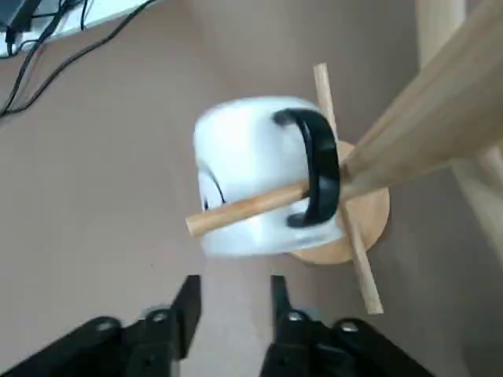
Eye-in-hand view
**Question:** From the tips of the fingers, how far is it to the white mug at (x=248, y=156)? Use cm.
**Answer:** I estimate 6.9 cm.

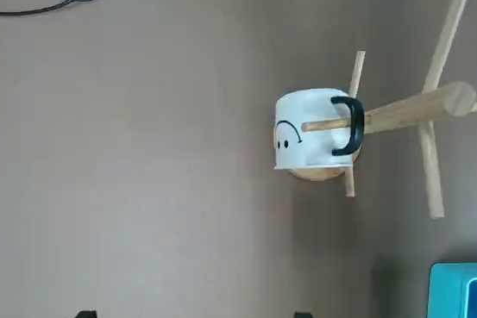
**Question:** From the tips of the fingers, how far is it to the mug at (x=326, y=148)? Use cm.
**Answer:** I estimate 24.5 cm.

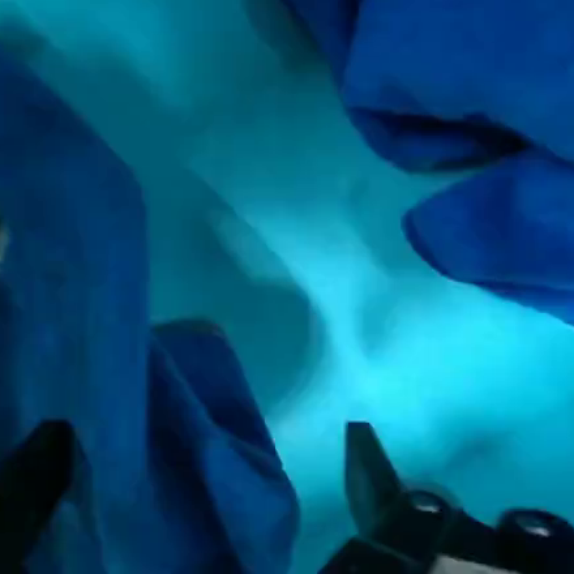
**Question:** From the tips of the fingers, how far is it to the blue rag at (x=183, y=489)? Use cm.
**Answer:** I estimate 3.3 cm.

